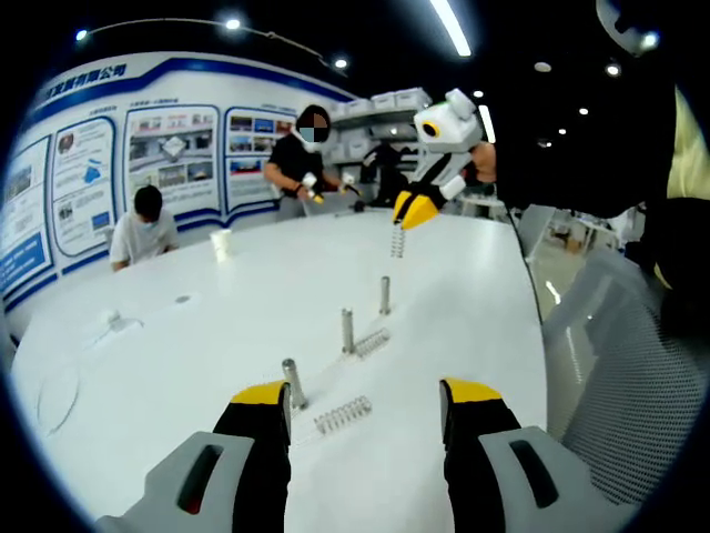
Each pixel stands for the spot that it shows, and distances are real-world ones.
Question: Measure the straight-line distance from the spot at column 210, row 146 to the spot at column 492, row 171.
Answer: I get 231.8 centimetres.

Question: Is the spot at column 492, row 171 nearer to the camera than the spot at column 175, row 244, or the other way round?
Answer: The spot at column 492, row 171 is the nearer one.

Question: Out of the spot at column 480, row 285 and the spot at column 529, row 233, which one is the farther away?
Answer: The spot at column 529, row 233 is further away.

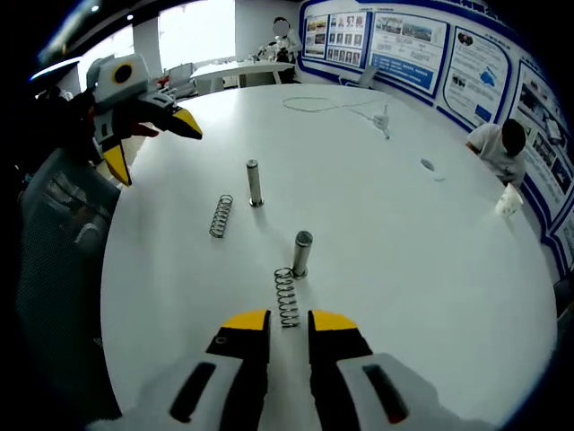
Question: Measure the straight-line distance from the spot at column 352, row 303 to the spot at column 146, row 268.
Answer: I get 21.3 centimetres.

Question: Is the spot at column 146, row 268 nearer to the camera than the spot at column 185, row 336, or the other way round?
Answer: The spot at column 185, row 336 is the nearer one.

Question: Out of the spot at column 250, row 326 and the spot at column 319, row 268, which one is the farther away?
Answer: The spot at column 319, row 268 is further away.

